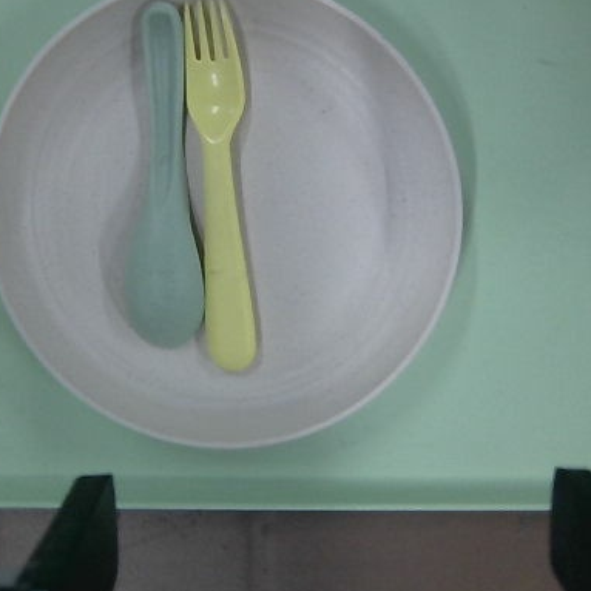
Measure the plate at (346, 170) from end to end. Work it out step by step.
Real span ~ 20.1 cm
Edge pixels: (52, 40), (391, 379)
Apparent span = sqrt((391 - 52)**2 + (379 - 40)**2) = 479 px
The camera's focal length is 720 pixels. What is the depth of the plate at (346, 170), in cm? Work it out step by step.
Distance from the camera = focal length * real span / apparent span = 720 * 20.1 / 479 = 30.2 cm
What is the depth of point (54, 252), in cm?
32.0
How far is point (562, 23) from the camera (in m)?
0.314
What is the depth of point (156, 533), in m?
0.348
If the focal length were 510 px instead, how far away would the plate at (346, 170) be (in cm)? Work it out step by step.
Distance from the camera = focal length * real span / apparent span = 510 * 20.1 / 479 = 21.4 cm
